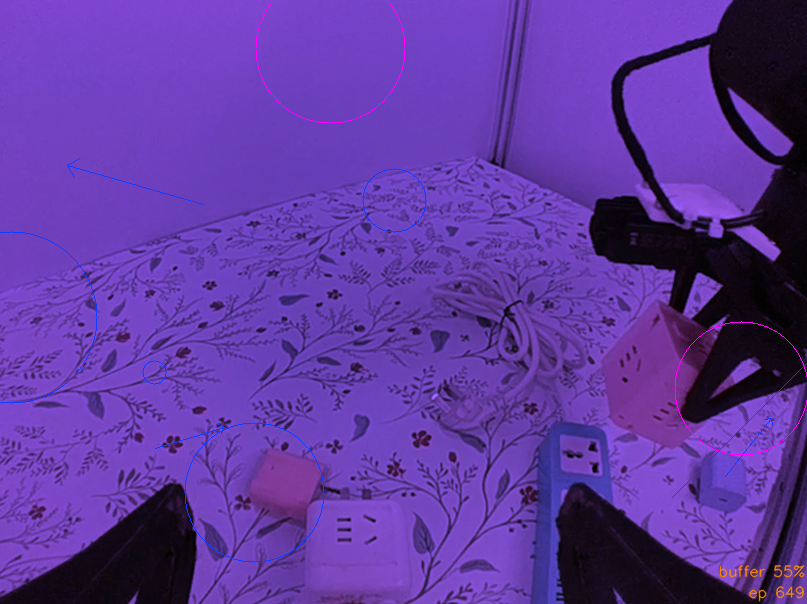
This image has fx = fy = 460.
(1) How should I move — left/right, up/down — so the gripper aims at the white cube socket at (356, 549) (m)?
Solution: left 0.010 metres, then down 0.136 metres
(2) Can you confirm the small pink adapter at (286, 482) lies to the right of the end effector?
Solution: nope
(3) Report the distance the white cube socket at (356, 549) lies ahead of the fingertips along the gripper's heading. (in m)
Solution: 0.075 metres
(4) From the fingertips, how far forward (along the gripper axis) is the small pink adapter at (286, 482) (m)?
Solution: 0.137 metres
